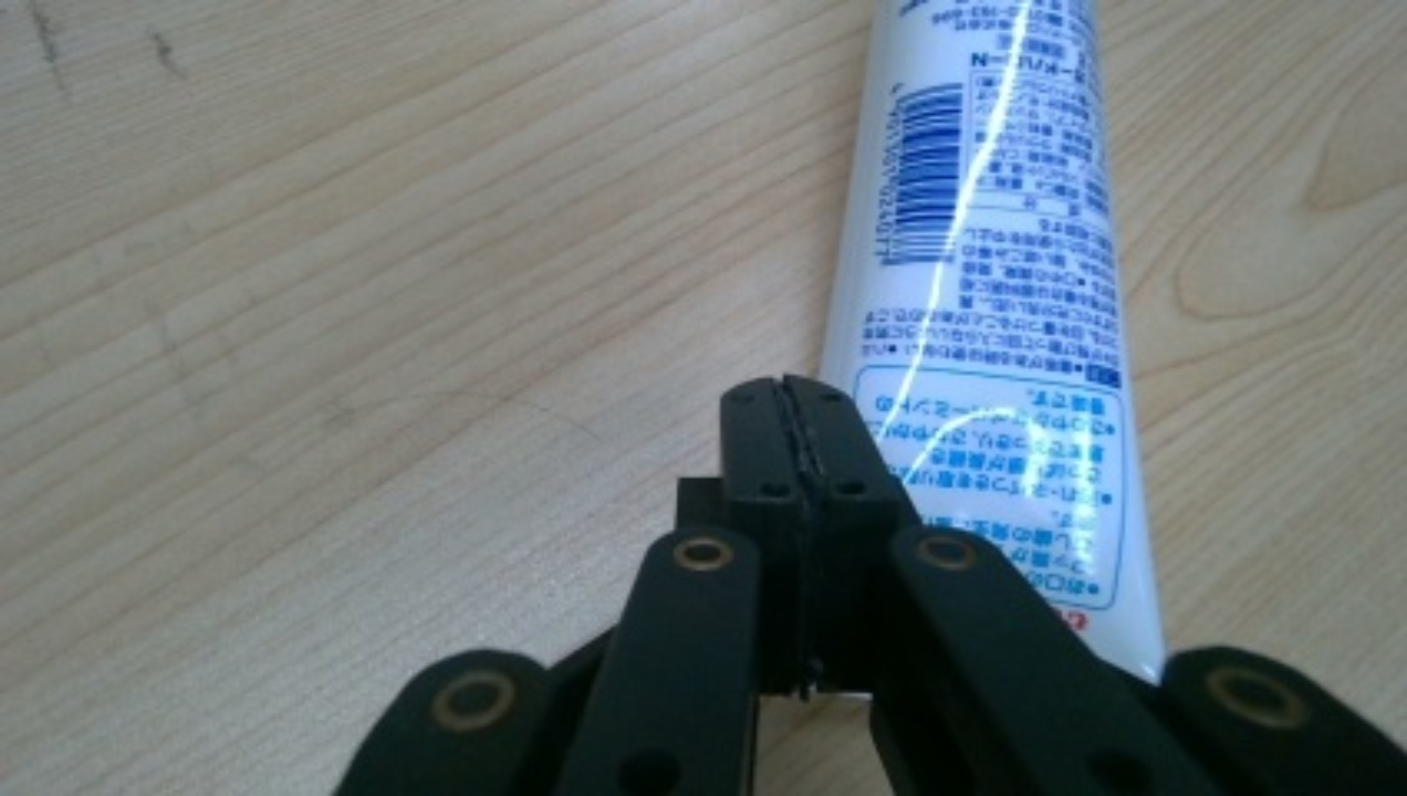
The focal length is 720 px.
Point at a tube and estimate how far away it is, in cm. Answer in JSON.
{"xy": [973, 356], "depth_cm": 10.8}
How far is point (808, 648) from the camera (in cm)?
7.7
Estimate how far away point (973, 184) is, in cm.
11.3
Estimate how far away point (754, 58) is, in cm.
16.2
